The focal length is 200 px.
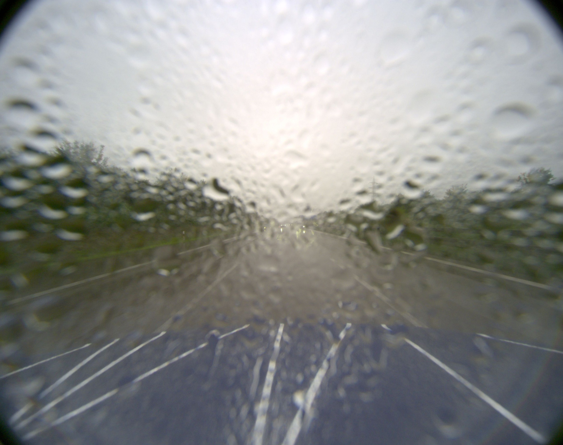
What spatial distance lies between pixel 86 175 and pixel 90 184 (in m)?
1.29

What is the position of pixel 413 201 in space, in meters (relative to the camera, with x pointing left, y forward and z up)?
(-32.24, 48.70, 5.71)

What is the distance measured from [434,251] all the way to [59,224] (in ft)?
70.9

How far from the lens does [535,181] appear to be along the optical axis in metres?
26.5

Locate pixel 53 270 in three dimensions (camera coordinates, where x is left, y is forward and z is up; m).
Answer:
(9.01, 7.76, -1.79)

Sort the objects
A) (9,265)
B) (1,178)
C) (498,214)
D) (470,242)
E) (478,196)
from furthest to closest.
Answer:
(478,196) → (498,214) → (1,178) → (9,265) → (470,242)

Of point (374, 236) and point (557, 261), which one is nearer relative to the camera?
point (557, 261)

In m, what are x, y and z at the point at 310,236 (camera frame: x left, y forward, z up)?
(-3.28, 22.81, -1.32)

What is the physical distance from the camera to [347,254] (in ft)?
31.0

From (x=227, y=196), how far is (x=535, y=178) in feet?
217

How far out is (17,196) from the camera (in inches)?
431

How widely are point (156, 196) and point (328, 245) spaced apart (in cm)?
2362

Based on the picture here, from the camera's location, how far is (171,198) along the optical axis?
31880 millimetres

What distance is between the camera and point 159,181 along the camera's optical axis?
32.1 metres

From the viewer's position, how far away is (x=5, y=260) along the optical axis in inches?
349

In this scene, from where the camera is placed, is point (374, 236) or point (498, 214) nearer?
point (374, 236)

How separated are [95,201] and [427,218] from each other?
186 ft

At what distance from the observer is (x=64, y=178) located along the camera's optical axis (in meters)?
14.3

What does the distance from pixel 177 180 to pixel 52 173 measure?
18.9 meters

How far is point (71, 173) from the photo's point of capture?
14.6 meters

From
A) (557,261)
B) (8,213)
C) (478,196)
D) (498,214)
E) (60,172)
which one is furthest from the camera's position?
(478,196)

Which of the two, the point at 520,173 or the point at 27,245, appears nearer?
the point at 27,245

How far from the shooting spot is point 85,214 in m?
15.2
